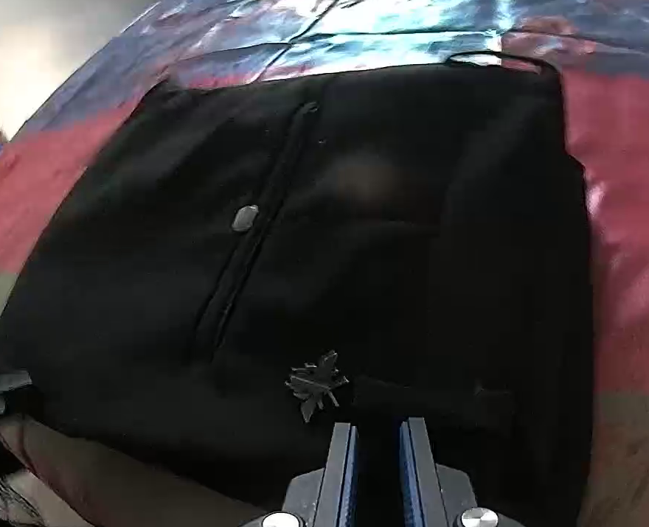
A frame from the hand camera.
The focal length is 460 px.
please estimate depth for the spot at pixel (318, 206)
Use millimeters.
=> 165
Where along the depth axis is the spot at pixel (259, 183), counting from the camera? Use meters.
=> 0.19
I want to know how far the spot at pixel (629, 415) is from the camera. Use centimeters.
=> 12
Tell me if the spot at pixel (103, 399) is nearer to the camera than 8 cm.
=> No.
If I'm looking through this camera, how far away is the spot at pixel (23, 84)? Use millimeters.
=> 1716
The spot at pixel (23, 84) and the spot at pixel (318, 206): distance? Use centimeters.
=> 231
